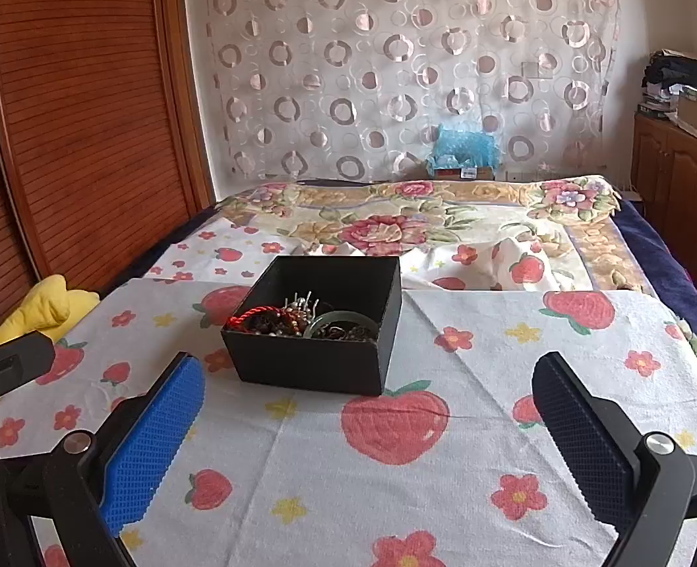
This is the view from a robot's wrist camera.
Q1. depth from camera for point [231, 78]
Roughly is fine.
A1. Depth: 204 cm.

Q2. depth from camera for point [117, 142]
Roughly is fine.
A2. Depth: 102 cm.

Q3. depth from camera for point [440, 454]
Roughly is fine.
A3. Depth: 25 cm.

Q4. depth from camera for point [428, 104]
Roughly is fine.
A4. Depth: 193 cm.

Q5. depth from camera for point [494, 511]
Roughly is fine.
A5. Depth: 21 cm.

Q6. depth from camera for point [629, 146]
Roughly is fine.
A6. Depth: 172 cm.

